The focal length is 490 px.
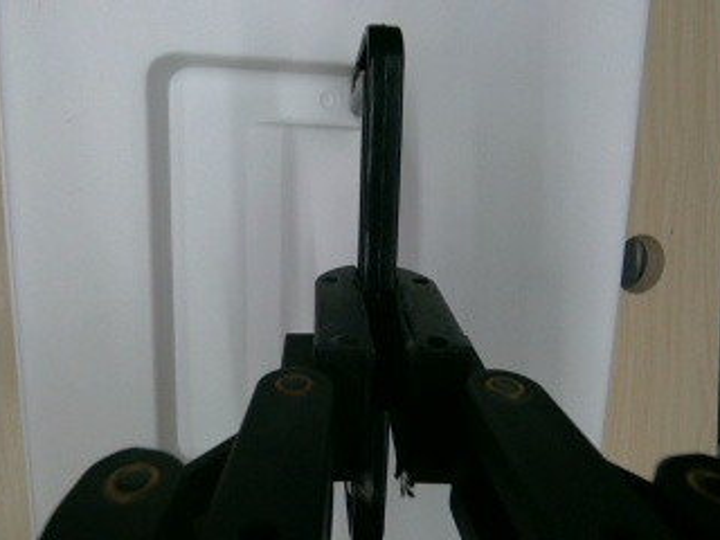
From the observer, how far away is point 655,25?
401 mm

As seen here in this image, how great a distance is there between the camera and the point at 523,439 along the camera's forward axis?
0.064m

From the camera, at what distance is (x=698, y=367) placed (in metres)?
0.473

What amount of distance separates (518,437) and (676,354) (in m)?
0.479

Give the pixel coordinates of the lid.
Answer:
[239,223]

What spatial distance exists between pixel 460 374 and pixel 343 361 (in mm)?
19

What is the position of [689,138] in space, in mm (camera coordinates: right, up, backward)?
(272, 109, -427)

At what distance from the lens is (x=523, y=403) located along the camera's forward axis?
0.071 m

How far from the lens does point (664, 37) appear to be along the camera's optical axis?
40.4 centimetres

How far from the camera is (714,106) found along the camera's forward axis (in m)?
0.430

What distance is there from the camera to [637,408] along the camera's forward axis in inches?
18.00

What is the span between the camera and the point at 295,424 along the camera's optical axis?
0.211 ft

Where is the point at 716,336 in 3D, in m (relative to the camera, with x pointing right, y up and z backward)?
(0.326, -0.061, -0.474)

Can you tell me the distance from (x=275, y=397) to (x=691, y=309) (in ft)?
1.627

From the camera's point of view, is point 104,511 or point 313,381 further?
point 313,381

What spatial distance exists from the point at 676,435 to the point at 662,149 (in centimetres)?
26.4
